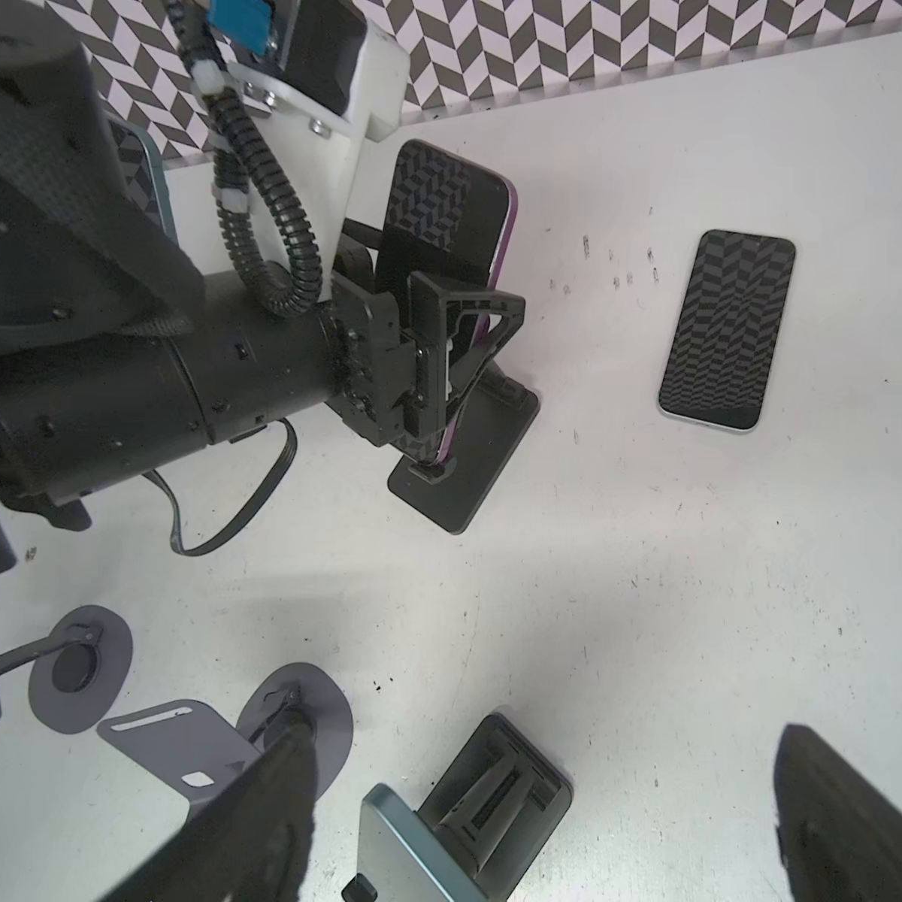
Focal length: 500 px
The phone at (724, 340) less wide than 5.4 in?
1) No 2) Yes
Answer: 2
